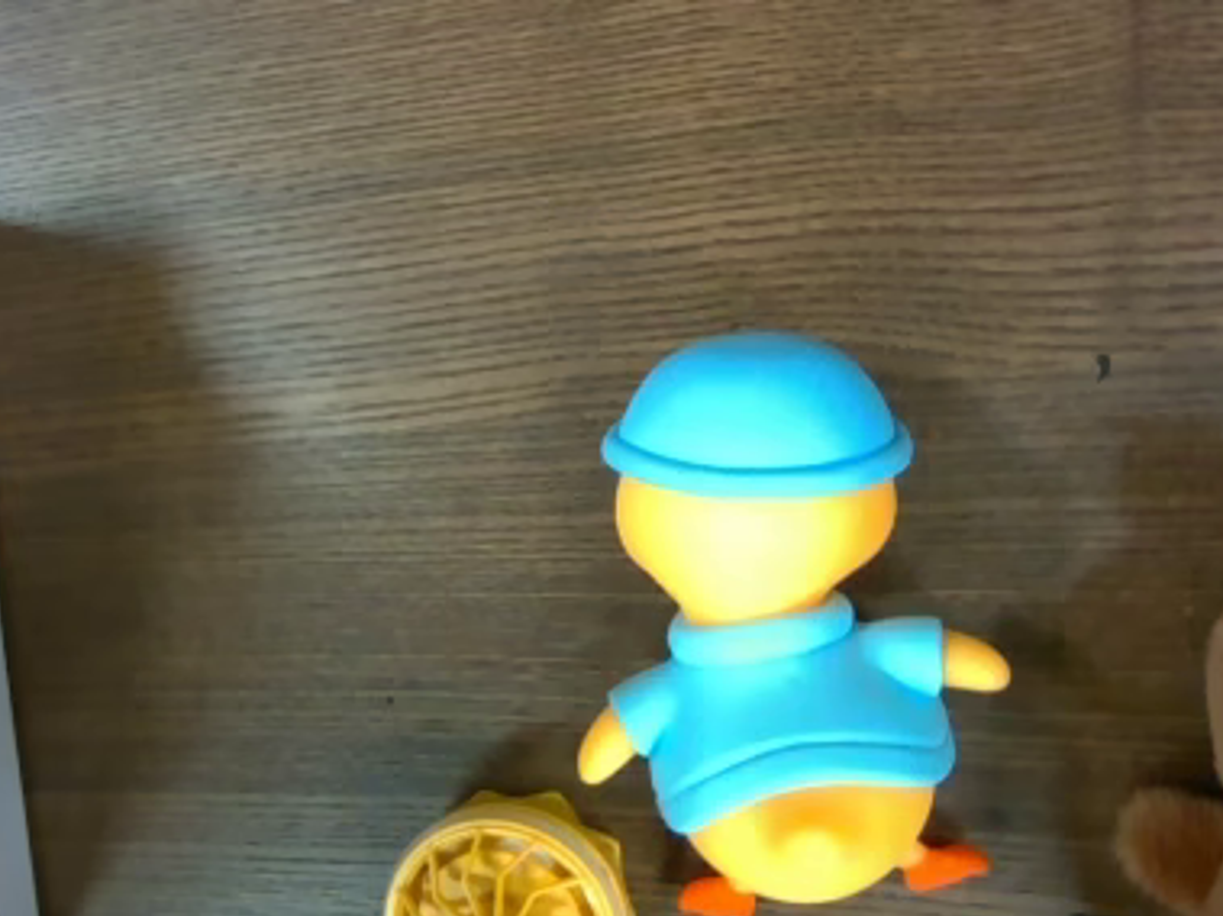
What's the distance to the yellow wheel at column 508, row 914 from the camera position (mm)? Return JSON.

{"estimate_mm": 213}

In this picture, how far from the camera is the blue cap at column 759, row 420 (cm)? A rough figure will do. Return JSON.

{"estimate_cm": 17}

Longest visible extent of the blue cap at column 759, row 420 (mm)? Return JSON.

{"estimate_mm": 45}

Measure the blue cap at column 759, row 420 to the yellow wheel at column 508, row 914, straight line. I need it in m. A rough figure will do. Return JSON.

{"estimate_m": 0.11}

